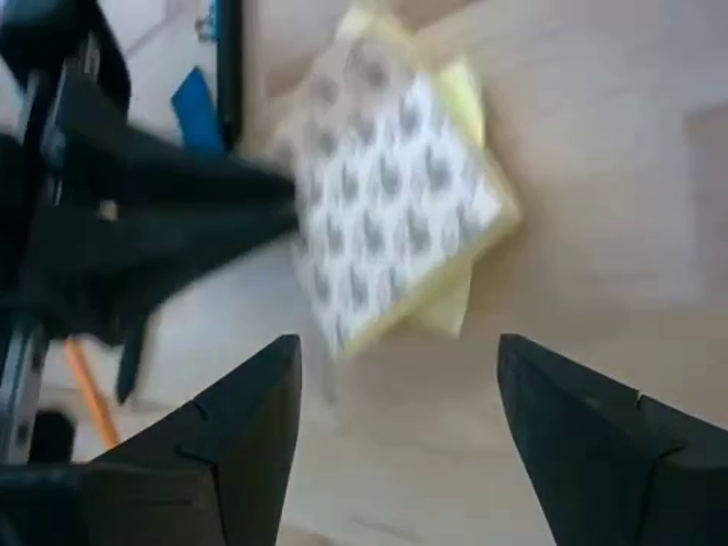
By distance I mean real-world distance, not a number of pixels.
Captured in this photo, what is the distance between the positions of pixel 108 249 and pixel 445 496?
133mm

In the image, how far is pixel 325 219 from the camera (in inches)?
6.95

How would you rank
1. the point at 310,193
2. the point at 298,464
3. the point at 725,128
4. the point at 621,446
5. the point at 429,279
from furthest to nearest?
the point at 298,464 > the point at 310,193 > the point at 429,279 > the point at 725,128 > the point at 621,446

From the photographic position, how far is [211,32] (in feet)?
0.683

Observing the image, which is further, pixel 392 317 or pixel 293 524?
pixel 293 524

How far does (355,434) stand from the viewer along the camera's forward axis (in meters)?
0.185

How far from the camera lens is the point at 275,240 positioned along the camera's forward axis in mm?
178

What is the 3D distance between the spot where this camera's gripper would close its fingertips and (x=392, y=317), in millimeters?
53

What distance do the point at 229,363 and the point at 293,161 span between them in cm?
10.2

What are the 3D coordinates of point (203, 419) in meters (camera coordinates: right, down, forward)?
(-0.022, 0.020, 0.067)

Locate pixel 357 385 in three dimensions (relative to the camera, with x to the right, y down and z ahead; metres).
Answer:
(-0.002, 0.041, 0.182)

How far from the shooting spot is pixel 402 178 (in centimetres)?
15.6

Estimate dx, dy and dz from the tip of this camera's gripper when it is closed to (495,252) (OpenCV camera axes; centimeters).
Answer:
(2.7, -2.4, 3.3)

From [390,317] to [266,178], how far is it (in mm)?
68

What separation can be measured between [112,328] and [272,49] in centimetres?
11.8

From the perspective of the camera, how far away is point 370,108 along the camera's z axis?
0.533 feet

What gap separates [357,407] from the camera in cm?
18.3

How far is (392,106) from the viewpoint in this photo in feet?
0.515

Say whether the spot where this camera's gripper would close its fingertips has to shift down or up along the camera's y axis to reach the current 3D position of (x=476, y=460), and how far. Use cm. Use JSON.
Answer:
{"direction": "down", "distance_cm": 4.0}

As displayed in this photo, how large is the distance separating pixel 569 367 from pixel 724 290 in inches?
2.01

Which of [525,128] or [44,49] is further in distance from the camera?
[44,49]

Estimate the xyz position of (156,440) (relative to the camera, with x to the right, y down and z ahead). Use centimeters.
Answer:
(-2.6, 2.1, 6.1)

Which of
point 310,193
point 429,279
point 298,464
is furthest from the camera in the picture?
point 298,464

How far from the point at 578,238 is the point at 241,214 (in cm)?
11.4

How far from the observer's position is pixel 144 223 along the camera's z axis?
0.164 metres

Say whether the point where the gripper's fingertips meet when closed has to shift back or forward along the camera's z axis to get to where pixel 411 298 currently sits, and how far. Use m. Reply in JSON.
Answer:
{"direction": "forward", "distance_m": 0.048}

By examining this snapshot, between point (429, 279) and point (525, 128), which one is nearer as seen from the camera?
point (525, 128)
